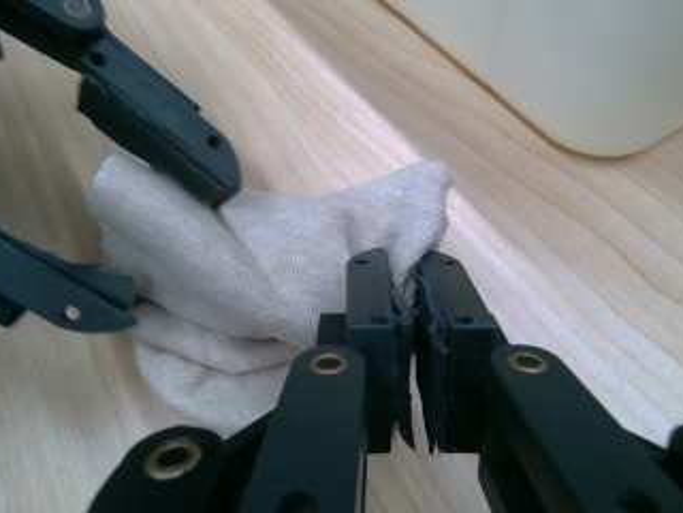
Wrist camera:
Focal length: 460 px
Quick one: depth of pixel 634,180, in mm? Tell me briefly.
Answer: Along the camera's viewing axis, pixel 634,180 is 153 millimetres out.
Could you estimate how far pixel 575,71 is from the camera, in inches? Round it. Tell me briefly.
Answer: The estimated depth of pixel 575,71 from the camera is 5 inches.
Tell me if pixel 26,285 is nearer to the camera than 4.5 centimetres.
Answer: Nope
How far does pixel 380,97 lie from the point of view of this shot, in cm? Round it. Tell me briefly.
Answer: From the lens, pixel 380,97 is about 18 centimetres away.
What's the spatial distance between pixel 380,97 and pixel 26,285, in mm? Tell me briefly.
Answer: The direct distance between pixel 380,97 and pixel 26,285 works out to 134 millimetres.
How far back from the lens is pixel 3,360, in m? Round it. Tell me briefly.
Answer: From the viewpoint of this photo, pixel 3,360 is 0.13 metres away.
